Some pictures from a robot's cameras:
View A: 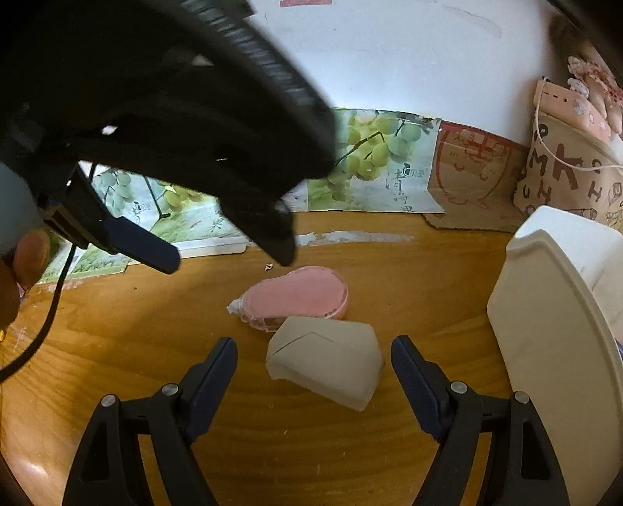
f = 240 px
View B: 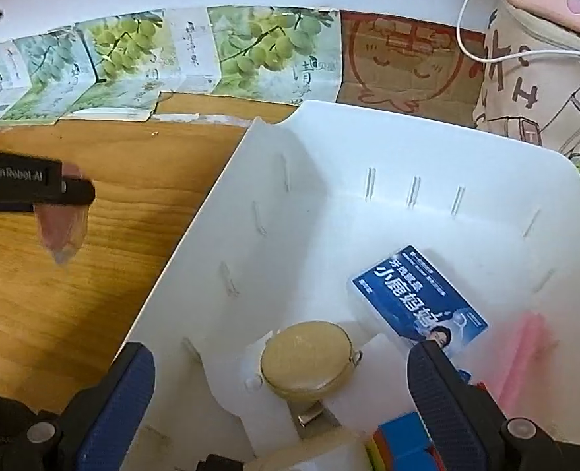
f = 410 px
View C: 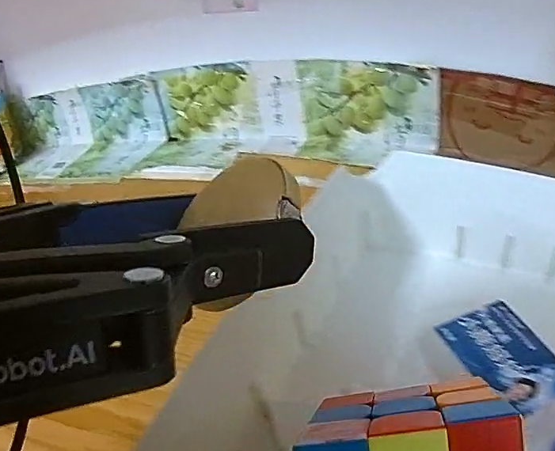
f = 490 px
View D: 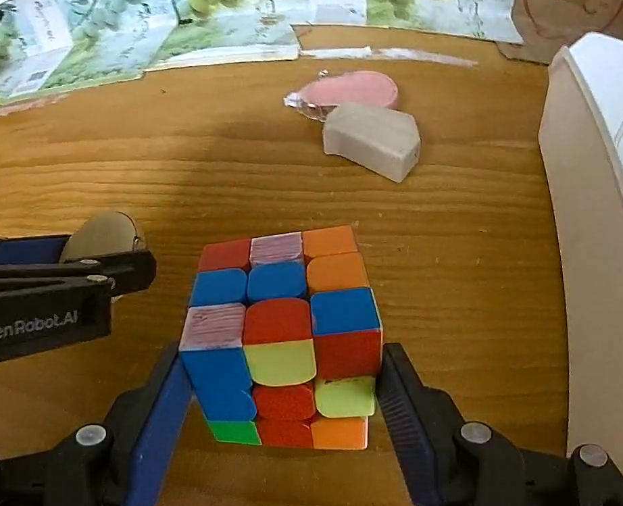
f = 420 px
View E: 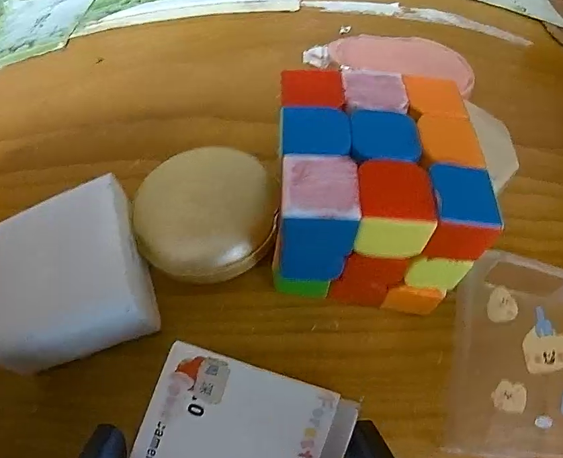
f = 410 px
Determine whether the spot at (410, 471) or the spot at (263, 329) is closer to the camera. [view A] the spot at (410, 471)
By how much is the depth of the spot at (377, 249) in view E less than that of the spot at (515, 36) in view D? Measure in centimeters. 23.0 cm
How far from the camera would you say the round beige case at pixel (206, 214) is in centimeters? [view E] 13.6 cm
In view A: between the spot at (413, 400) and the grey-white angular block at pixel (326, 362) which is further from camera the grey-white angular block at pixel (326, 362)
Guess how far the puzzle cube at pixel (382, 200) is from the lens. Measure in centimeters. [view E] 9.3 cm
